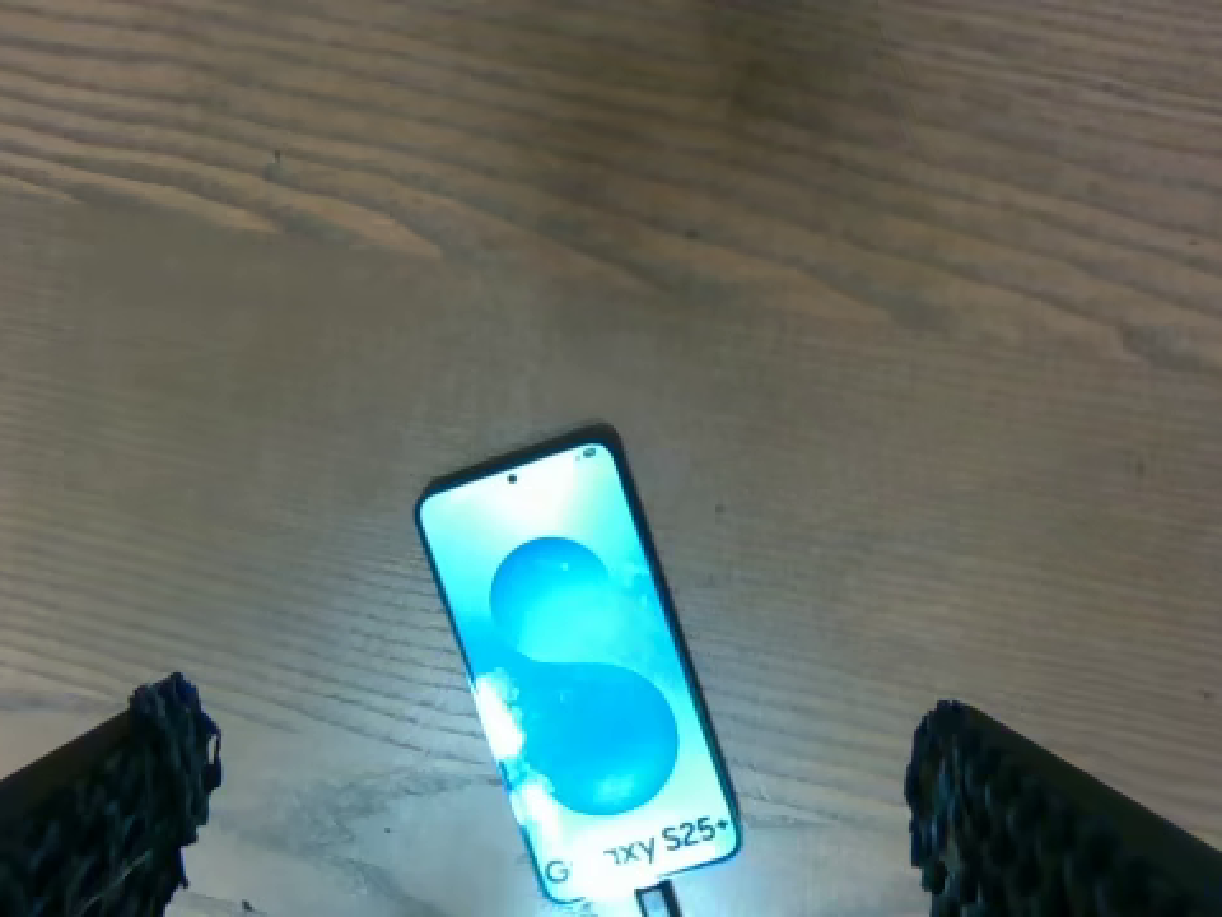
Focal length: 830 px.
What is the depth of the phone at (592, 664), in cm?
29.5
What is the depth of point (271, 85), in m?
0.296
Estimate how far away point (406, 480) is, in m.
0.299
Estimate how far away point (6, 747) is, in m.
0.309
